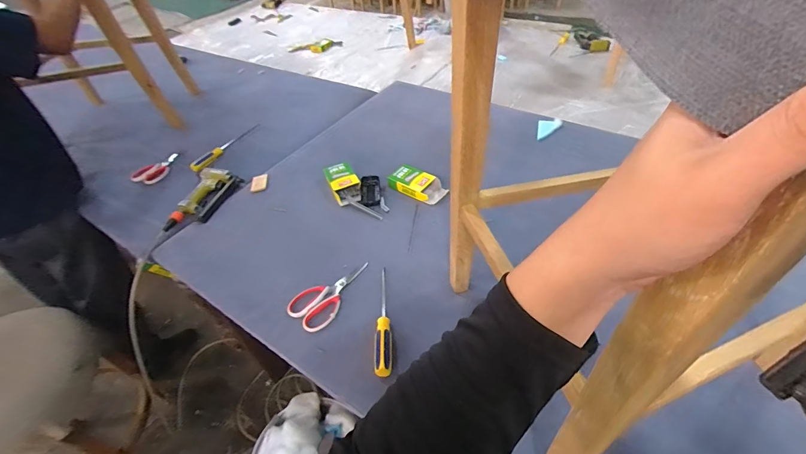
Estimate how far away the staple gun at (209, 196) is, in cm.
107.0
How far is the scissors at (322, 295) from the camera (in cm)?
80.9
